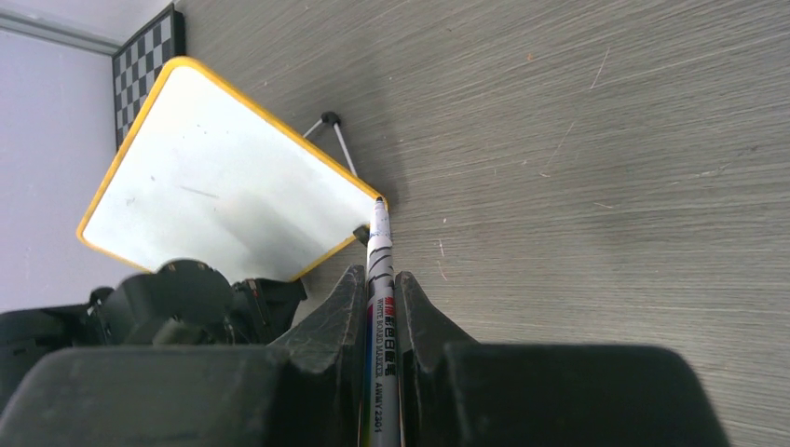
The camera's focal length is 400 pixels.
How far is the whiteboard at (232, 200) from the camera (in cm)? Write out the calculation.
Actual size ≈ 21.0 cm
Edge pixels: (123, 143), (332, 253)
Size in pixels = √((332 − 123)² + (253 − 143)²) = 236 px
Depth = focal length × actual size / size in pixels = 400 × 21.0 / 236 = 35.6 cm
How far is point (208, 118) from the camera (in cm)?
31.3
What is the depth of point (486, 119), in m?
0.33
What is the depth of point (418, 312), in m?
0.10
